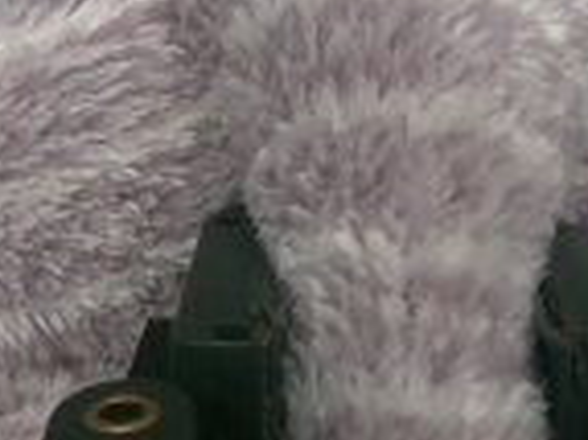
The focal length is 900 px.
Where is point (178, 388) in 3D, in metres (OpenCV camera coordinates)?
(-0.009, 0.013, 0.070)

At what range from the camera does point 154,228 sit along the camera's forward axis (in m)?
0.09

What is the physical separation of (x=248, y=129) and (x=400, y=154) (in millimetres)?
15

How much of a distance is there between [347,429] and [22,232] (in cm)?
3.7

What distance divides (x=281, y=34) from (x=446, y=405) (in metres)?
0.04

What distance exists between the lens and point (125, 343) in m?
0.09

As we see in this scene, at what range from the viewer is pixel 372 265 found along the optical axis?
0.07 metres

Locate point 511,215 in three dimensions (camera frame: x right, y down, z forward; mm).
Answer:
(19, 0, 77)

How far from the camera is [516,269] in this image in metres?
0.08

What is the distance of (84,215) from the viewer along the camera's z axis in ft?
0.29

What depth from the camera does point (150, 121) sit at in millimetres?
86

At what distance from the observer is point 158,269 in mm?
90

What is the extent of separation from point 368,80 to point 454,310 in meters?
0.02

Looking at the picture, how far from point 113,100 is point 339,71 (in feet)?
0.07

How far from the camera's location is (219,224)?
88 mm

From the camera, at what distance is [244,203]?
0.09m

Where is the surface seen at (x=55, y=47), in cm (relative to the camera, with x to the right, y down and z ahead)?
(-2.2, -1.6, 8.4)
